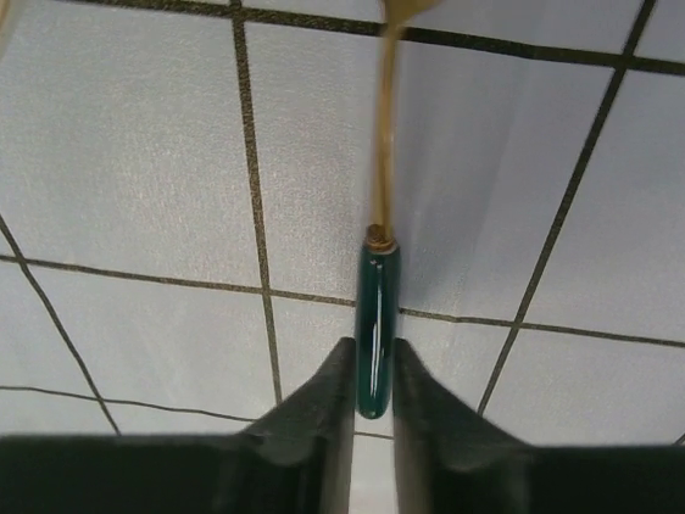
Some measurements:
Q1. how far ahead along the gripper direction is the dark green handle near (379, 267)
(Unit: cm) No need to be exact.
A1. Around 1 centimeter.

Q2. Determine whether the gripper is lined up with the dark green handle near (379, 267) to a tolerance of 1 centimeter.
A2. No.

